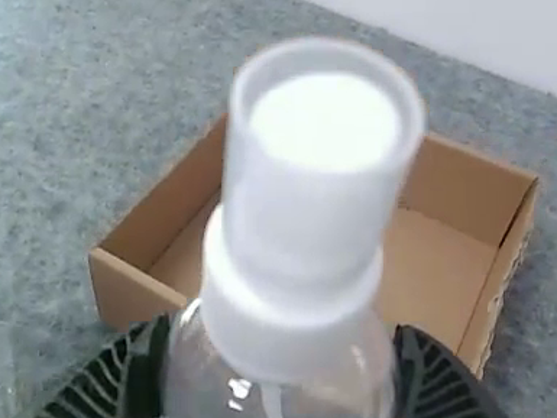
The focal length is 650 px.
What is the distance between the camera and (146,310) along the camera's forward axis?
10.62 inches

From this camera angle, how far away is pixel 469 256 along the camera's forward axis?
348mm

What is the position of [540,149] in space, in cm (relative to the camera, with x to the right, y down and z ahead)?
(16.3, -3.7, 41.3)

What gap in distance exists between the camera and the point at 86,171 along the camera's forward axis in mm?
371

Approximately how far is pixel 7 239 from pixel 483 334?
9.30 inches

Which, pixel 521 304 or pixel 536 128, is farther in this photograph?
pixel 536 128

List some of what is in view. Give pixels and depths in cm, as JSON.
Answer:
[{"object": "open-topped cardboard box", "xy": [462, 236], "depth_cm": 35.7}]

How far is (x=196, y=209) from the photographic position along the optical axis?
350 mm

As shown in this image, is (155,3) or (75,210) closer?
(75,210)

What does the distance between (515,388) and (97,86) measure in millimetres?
302

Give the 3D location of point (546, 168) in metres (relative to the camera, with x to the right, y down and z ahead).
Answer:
(0.162, -0.025, 0.402)

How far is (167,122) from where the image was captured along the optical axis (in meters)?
0.404

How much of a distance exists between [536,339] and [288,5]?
31.0cm

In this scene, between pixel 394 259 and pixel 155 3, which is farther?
pixel 155 3

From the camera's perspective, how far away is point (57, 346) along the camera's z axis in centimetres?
29.7

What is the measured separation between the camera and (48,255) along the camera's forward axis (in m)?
0.330

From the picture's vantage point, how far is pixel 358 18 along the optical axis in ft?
1.637

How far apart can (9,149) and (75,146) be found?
0.124ft
